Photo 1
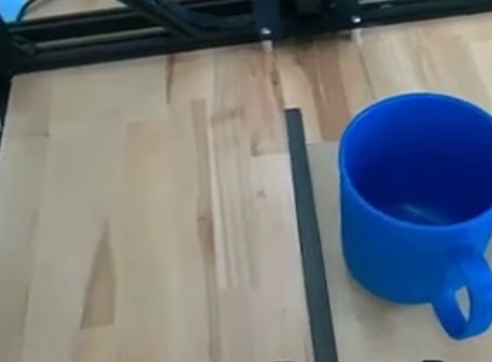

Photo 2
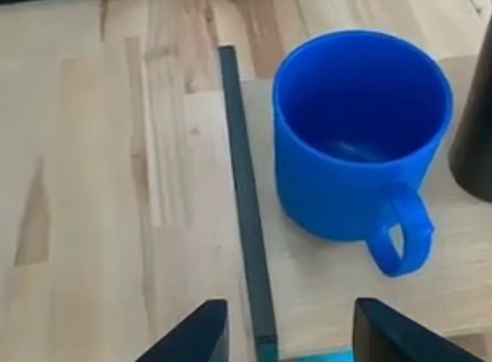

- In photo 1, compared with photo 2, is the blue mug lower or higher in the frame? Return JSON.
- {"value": "lower"}
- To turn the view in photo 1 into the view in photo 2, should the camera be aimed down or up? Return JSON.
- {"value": "down"}
